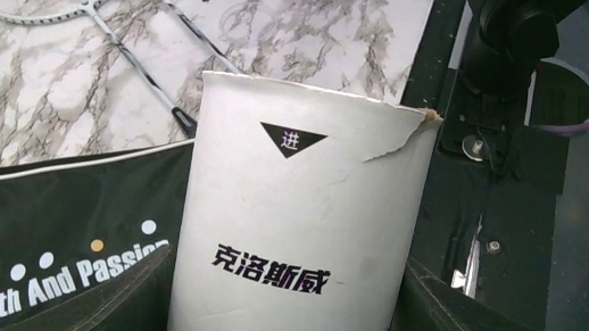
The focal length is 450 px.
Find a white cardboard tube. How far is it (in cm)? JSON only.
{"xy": [306, 178], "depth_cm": 9.1}
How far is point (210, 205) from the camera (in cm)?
10.0
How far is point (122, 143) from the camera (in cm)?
43.2
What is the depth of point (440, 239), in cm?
37.6
